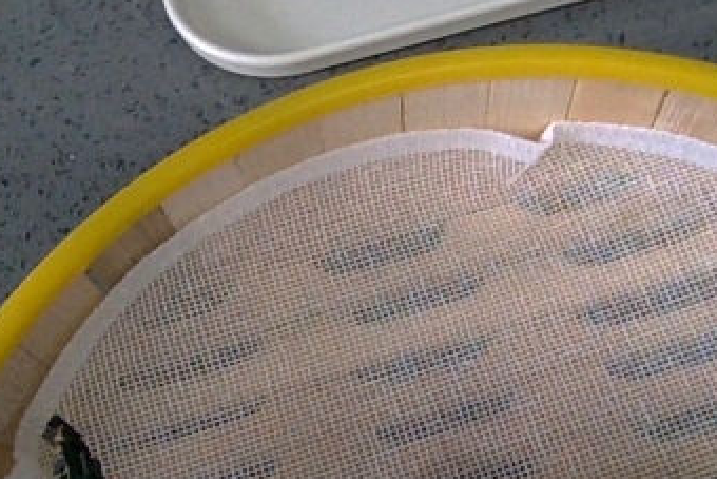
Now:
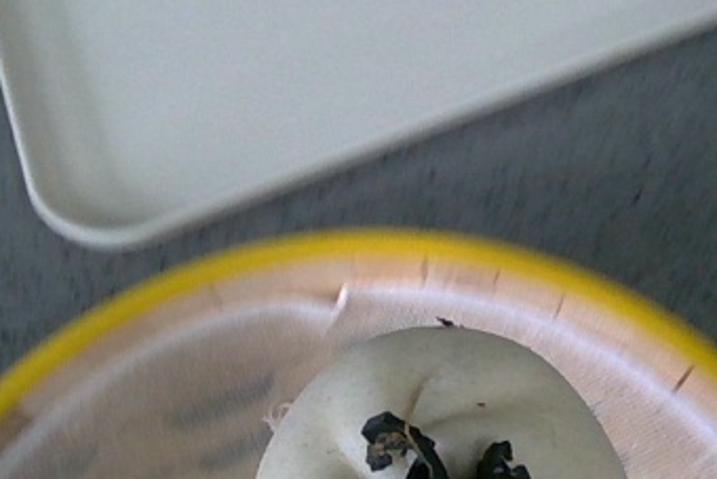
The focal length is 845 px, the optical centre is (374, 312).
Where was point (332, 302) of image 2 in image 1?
[533, 141]
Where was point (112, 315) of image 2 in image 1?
[284, 115]
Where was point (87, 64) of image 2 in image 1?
out of view
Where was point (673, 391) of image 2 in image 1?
out of view
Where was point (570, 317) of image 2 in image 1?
out of view
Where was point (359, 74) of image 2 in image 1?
out of view
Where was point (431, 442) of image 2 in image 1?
on the gripper
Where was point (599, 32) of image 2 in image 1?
out of view
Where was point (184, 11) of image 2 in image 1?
out of view
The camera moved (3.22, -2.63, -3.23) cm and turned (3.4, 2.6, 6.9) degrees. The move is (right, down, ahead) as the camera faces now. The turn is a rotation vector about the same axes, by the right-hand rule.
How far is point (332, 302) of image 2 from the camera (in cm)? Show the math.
Match in image 1: (533, 141)
Lens distortion: small
With the camera's turn undone = (533, 141) rotated by (-3.4, -2.6, -6.9) degrees = (474, 178)
Parallax in x = 474 − 332 = 142 px
Pixels from centre = 474 − 374 = 100 px
Depth = (focal length × move right − pixels from centre × move ahead) / parallax = (845 × 3.22 − 100 × (-3.23)) / 142 = (2720.9 − (-323)) / 142 = 3043.9 / 142 = 21.4 cm
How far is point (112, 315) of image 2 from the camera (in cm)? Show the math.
Match in image 1: (284, 115)
Lens distortion: small
With the camera's turn undone = (284, 115) rotated by (-3.4, -2.6, -6.9) degrees = (226, 180)
Parallax in y = 180 − 315 = -135 px
Pixels from centre = 180 − 312 = -132 px
Depth = (focal length × move down − pixels from centre × move ahead) / parallax = (845 × (-2.63) − (-132) × (-3.23)) / (-135) = (-2222.35 − 426.36) / (-135) = -2648.71 / (-135) = 19.6 cm
